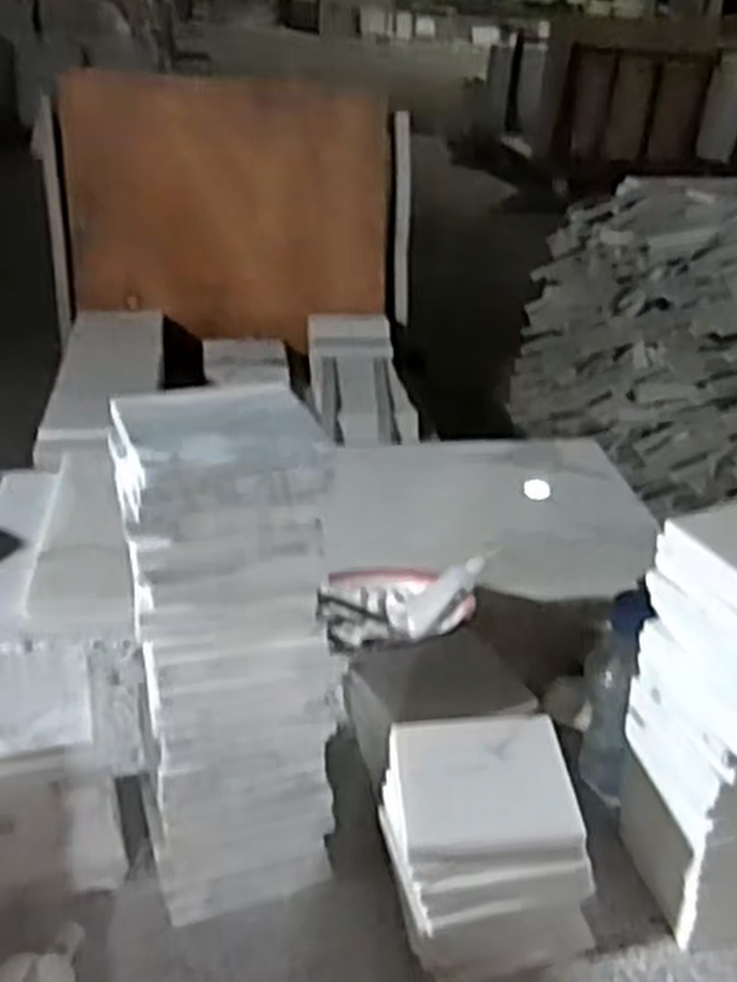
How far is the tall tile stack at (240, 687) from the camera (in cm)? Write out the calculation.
Edge pixels: (213, 387), (267, 902)
Real size ≈ 31.2 cm
Apparent size = √((267 − 213)² + (902 − 387)²) = 518 px
Focal length ≈ 1050 px
Depth = focal length × real size ÷ apparent size = 1050 × 31.2 ÷ 518 = 63.2 cm
